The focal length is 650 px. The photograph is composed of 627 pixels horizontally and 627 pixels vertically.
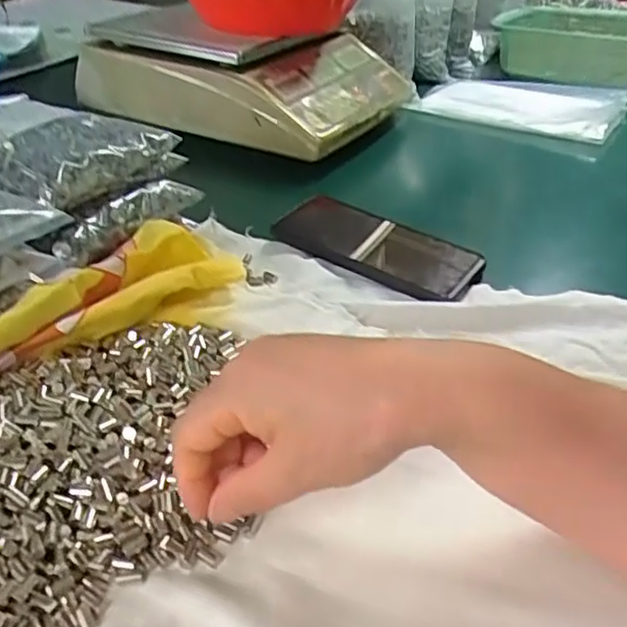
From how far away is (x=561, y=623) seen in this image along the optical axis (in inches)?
10.57

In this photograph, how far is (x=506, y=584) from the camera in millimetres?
283

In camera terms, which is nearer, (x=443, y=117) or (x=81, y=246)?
(x=81, y=246)

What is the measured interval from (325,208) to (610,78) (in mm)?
759

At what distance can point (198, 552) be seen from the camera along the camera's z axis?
0.291 meters

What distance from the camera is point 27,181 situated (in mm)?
403

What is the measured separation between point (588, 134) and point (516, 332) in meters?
0.431

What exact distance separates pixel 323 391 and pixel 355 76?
1.936 ft

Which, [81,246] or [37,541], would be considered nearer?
[37,541]

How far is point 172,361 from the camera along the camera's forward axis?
38.5cm

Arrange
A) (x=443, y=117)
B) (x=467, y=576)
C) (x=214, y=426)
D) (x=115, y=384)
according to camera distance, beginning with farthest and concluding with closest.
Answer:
(x=443, y=117), (x=115, y=384), (x=467, y=576), (x=214, y=426)

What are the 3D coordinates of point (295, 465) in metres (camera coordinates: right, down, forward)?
(-0.007, 0.059, 0.249)

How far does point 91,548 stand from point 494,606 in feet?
0.574

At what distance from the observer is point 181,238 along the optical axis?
0.452m

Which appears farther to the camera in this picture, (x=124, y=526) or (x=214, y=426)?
(x=124, y=526)

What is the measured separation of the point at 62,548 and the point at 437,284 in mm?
307

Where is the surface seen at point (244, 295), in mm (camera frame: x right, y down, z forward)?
(-50, -13, 462)

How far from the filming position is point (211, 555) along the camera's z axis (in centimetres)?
29.1

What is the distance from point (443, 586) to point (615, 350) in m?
0.226

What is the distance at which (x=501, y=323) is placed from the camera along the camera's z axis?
1.452 feet

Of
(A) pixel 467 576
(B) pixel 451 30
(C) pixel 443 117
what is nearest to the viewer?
(A) pixel 467 576

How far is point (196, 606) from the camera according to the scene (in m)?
0.268

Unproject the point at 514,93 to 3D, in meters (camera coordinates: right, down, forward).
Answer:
(0.269, -0.294, 0.863)
